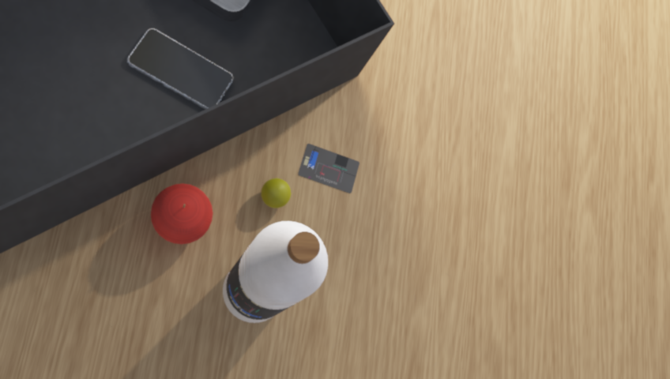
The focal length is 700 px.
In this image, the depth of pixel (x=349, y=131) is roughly 108.9 centimeters.
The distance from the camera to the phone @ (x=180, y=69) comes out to 103.0 centimeters.
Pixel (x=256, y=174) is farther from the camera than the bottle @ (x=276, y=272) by 30.2 centimeters.
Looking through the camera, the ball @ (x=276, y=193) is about 98.5 centimeters away.
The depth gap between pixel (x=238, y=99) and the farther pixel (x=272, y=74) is 19.8 centimeters.
